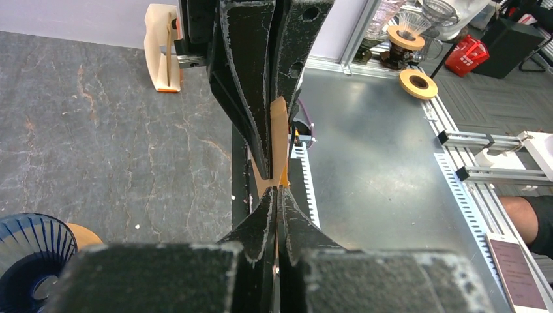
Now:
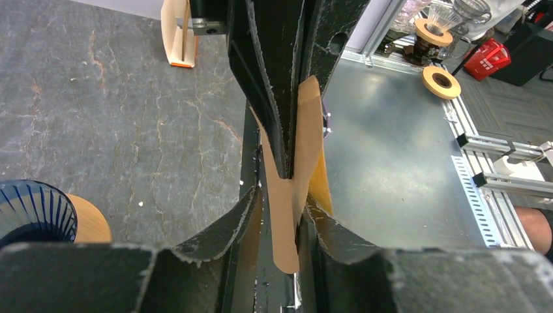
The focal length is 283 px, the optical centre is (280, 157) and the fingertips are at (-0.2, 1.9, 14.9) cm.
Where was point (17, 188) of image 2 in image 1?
[20, 222]
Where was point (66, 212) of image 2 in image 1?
[66, 240]
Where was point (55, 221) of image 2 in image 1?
[56, 249]
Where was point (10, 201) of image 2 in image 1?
[13, 234]
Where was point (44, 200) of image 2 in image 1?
[44, 230]
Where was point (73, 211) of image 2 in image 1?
[72, 238]
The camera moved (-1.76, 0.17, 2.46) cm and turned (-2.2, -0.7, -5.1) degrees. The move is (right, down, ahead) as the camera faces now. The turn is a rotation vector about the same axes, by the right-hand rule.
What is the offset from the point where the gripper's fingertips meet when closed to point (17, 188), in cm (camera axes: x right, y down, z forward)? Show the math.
In image 1: (20, 222)
Lens distortion: small
With the camera's turn undone = (20, 222) rotated by (2.2, 0.7, 5.1) degrees = (24, 187)
Shift in x = 24 − 17 = 7 px, too small to triangulate
Estimated depth ≈ 23.0 cm
Right of the camera ≈ -21.7 cm
Down from the camera ≈ 2.6 cm
Offset = (right, down, depth) − fingertips = (-21.7, 2.6, 23.0) − (-0.2, 1.9, 14.9) = (-21.5, 0.7, 8.1) cm
Between the fingers? no
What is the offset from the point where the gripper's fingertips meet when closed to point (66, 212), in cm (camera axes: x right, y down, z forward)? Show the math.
In image 1: (66, 240)
Lens distortion: small
With the camera's turn undone = (66, 240) rotated by (2.2, 0.7, 5.1) degrees = (67, 209)
Shift in y = 209 − 212 = -3 px, too small to triangulate
Estimated depth ≈ 23.6 cm
Right of the camera ≈ -18.2 cm
Down from the camera ≈ 4.7 cm
Offset = (right, down, depth) − fingertips = (-18.2, 4.7, 23.6) − (-0.2, 1.9, 14.9) = (-18.0, 2.8, 8.7) cm
Between the fingers? no
